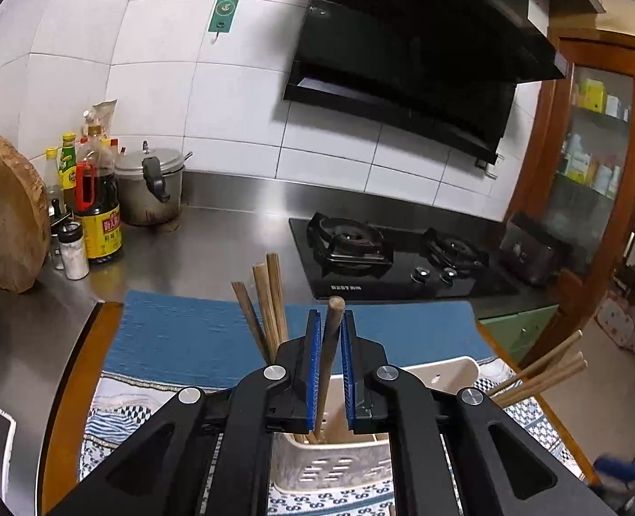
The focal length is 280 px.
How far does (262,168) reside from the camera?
86.2cm

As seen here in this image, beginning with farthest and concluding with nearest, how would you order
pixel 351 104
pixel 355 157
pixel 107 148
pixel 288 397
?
pixel 355 157 > pixel 351 104 > pixel 107 148 > pixel 288 397

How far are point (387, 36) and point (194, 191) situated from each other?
79.1cm

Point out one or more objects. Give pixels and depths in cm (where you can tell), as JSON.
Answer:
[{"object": "wooden chopstick", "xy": [328, 363]}, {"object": "round wooden board", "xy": [1, 215]}, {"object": "white slotted utensil holder", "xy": [354, 461], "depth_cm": 16.6}, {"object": "pot", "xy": [153, 188], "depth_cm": 50.1}]

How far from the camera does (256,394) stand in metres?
0.070

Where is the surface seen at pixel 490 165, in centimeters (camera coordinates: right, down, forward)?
(78.4, -41.8, 103.0)

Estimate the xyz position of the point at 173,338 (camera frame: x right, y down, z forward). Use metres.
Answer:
(-0.210, 0.117, 0.351)

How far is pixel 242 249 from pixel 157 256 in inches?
8.40

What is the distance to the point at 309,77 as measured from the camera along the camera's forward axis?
0.701m

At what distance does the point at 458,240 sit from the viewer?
0.949m

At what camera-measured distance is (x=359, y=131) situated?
862mm

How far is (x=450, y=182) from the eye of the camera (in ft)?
3.399

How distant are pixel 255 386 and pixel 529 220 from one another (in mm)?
1177

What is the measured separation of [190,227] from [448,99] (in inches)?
36.98

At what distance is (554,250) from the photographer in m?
0.745

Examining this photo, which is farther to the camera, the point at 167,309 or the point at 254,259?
the point at 254,259

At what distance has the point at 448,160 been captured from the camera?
38.61 inches
